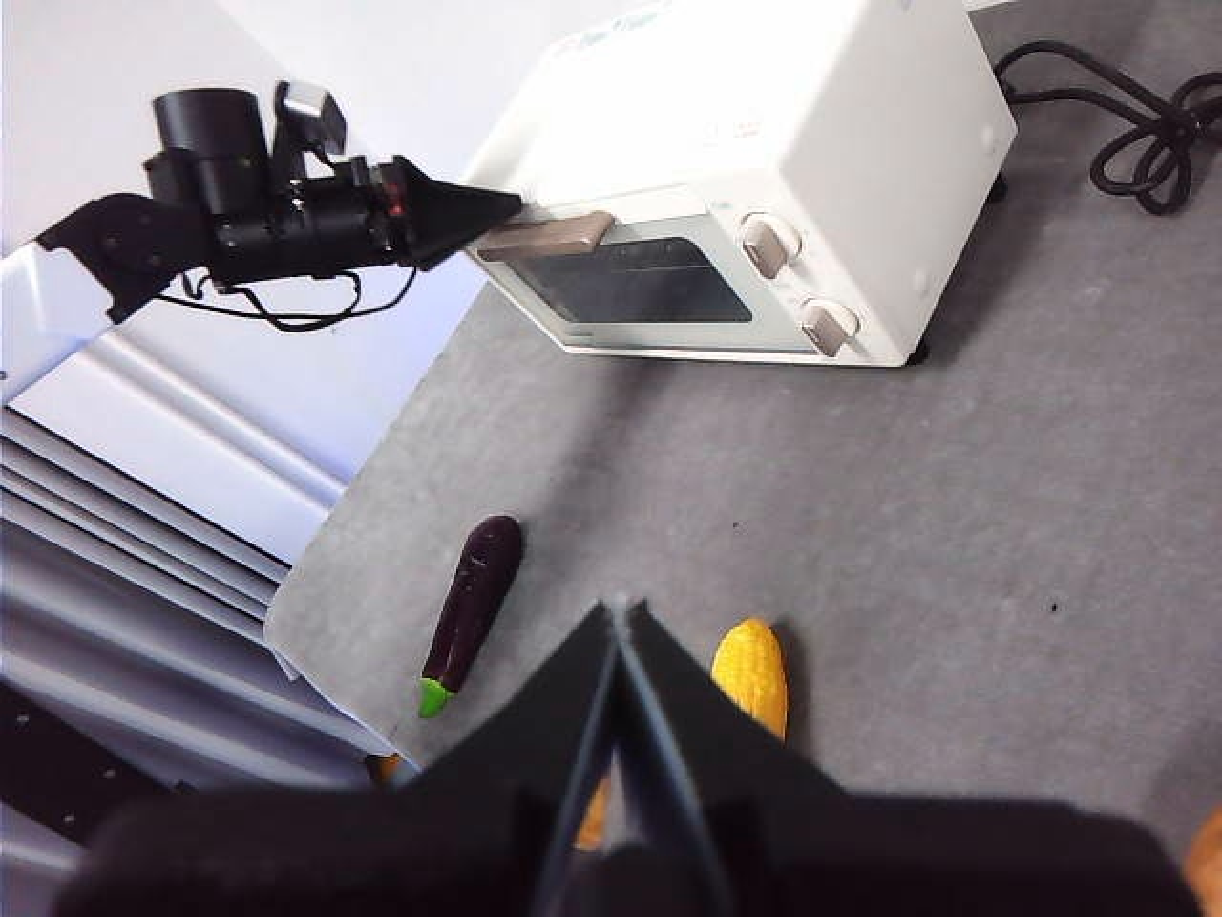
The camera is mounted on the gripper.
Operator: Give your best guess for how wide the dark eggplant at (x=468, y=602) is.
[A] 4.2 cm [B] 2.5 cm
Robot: A
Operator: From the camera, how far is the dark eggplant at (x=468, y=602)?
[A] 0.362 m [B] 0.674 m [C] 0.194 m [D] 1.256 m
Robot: B
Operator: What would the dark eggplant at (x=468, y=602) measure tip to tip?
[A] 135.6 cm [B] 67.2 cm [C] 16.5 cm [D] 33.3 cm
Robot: C
